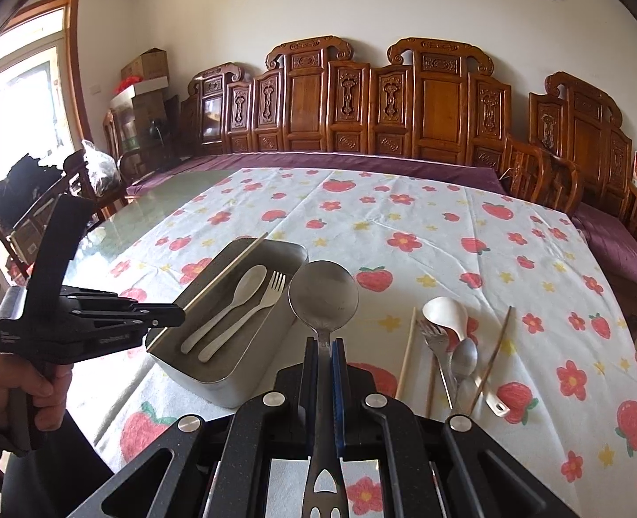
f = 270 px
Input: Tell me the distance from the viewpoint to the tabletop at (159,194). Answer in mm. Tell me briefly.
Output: Maybe 795 millimetres.
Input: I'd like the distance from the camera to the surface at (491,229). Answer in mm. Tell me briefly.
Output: 447 millimetres from the camera.
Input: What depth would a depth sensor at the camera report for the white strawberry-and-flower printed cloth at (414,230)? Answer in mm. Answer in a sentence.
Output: It's about 456 millimetres away.
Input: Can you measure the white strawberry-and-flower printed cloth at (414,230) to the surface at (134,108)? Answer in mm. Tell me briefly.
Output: Estimated: 2014 millimetres.
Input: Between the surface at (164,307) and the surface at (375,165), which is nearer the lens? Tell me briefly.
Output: Closer: the surface at (164,307)
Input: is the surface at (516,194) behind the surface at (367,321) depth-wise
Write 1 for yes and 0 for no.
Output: 1
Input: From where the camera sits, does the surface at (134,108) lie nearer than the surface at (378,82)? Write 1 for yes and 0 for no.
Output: 0
